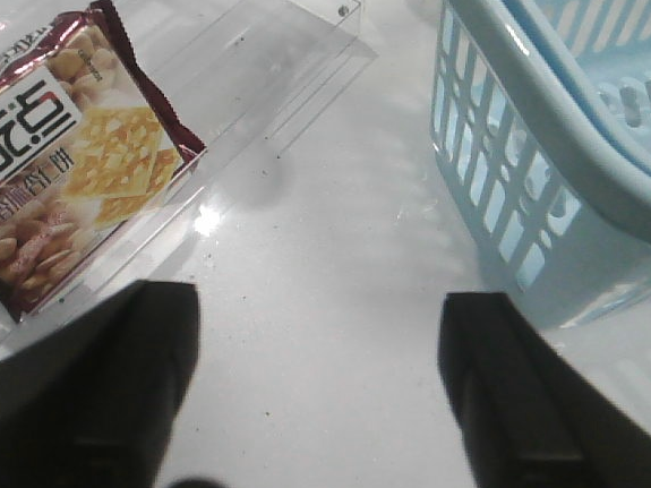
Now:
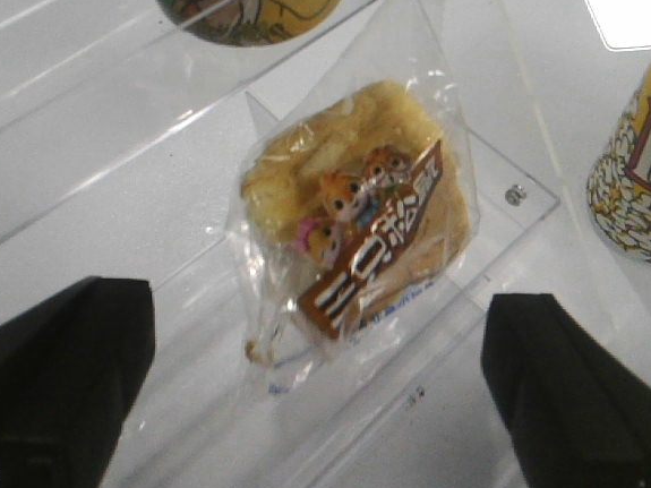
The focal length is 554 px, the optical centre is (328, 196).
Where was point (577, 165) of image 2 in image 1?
out of view
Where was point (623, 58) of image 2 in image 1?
out of view
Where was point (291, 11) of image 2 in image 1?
out of view
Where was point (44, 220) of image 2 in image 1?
out of view
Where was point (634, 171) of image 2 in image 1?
out of view
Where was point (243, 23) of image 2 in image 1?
out of view
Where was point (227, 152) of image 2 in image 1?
out of view
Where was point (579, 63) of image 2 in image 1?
out of view
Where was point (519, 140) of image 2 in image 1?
out of view
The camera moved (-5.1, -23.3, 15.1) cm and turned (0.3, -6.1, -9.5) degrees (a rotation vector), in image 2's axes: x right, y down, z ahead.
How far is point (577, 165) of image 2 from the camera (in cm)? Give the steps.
Match in image 1: out of view, so can't triangulate
Depth ~ 37.9 cm
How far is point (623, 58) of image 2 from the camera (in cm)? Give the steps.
Match in image 1: out of view, so can't triangulate
Depth ~ 42.8 cm
